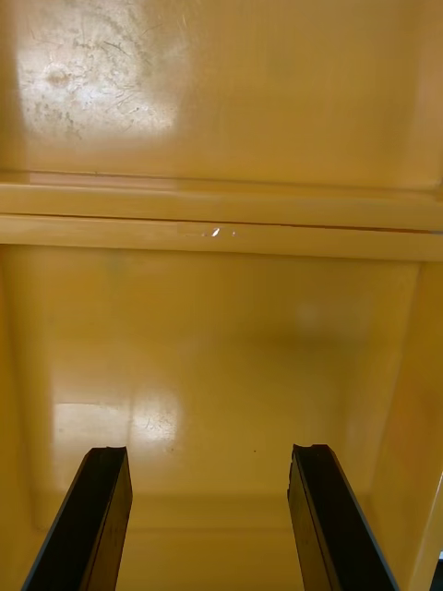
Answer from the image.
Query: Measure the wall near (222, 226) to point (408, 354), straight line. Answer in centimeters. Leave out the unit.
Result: 19.4
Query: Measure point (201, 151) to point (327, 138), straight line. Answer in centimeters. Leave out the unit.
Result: 8.3
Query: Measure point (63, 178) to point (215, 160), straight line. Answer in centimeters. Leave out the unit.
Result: 9.9
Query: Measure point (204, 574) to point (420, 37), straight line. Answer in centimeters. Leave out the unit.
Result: 43.5
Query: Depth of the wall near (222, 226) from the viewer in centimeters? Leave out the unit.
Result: 18.6
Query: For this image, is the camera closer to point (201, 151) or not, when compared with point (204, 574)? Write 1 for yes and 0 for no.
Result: 1
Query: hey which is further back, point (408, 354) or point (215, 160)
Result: point (408, 354)
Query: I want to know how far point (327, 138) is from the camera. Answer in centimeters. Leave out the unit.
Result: 23.6
